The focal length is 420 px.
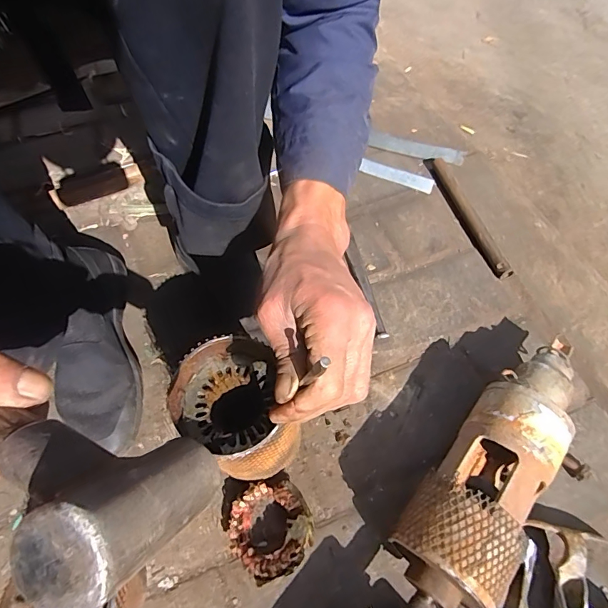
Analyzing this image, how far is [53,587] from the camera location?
0.139 metres

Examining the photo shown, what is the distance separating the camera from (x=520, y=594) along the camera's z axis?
15.67 inches

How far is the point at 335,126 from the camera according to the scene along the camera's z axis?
33.0 centimetres

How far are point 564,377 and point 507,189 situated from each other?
1.249 feet

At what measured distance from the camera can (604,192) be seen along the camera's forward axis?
94.5cm

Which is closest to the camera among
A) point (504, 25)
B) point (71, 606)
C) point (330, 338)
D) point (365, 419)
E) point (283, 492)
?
point (71, 606)

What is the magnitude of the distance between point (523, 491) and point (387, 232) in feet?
1.305

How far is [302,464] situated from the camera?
485 millimetres

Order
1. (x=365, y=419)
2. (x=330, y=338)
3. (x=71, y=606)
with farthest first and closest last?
(x=365, y=419)
(x=330, y=338)
(x=71, y=606)

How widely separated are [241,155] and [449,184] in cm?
48.7

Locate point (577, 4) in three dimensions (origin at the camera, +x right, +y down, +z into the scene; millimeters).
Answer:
(956, -1046, 1466)

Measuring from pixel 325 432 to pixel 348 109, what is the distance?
1.150 feet

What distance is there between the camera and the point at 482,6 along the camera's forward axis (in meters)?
1.449

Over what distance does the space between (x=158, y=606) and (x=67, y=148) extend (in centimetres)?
74.0

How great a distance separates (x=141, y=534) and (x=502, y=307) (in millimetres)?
554

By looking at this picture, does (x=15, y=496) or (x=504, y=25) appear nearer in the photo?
(x=15, y=496)

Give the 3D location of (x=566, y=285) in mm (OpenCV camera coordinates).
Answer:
(382, -26, 611)

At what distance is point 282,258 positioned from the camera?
0.286 meters

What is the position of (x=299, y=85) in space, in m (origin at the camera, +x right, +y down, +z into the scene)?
(-0.004, -0.178, 0.342)

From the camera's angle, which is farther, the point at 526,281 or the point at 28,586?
the point at 526,281

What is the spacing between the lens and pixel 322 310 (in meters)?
0.254

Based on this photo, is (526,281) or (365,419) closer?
(365,419)

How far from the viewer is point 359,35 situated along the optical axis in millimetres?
346
